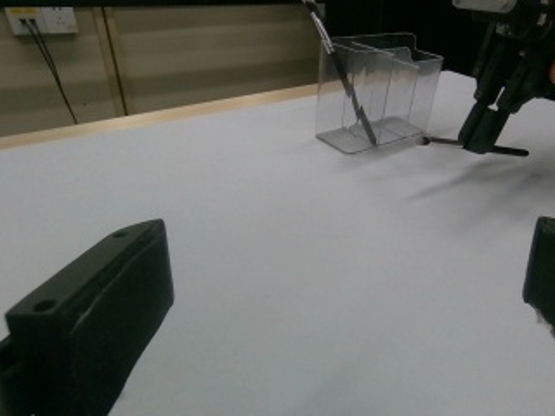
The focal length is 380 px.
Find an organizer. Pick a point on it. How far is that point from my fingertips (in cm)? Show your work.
Where the fingertips would meet: pixel (343, 233), depth ≈ 11.4 cm
Organizer: pixel (392, 71), depth ≈ 35.6 cm
Forward = object depth − fingertip depth = 35.6 − 11.4 = 24.2 cm
Right of the fingertips ≈ 6.8 cm
Down from the fingertips ≈ -13.7 cm
Distance = √(forward² + right² + down²) = √(24.2² + 6.8² + (-13.7)²) = 28.6 cm
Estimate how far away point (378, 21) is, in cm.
122.8
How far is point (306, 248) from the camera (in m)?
0.26
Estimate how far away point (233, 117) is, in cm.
44.7
